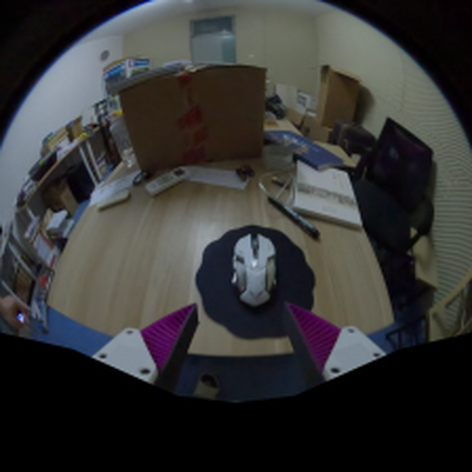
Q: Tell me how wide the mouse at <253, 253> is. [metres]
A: Looks like 0.061 m.
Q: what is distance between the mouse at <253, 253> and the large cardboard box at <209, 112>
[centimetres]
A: Close to 40.6 cm.
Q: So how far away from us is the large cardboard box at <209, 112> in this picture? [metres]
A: Roughly 0.425 m from the viewpoint.
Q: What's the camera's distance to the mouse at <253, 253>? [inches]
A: 11.5 in or so.
